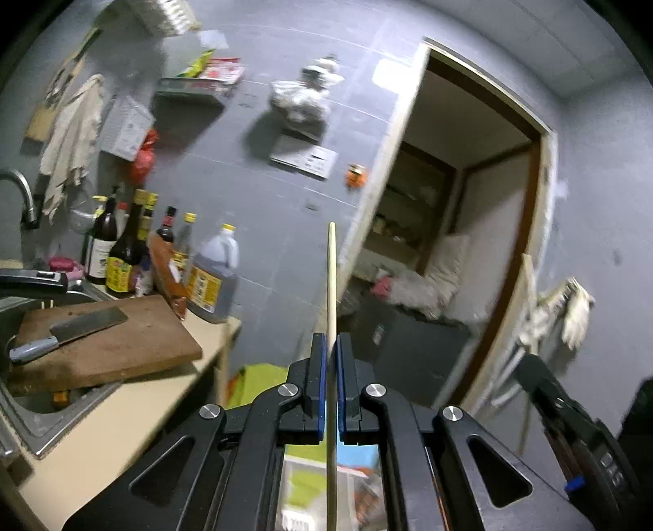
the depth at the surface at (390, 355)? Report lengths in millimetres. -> Around 1107 mm
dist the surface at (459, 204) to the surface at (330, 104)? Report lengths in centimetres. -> Around 154.9 cm
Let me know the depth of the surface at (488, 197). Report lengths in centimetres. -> Around 138.9 cm
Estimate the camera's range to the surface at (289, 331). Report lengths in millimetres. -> Around 710 mm
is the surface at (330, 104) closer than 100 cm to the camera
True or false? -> True
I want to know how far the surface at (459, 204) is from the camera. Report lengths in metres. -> Around 1.786 m
